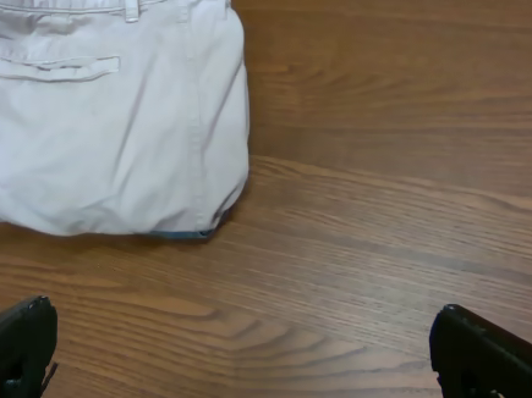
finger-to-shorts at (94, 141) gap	10.4 inches
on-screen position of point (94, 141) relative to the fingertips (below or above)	above
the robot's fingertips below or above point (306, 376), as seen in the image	above
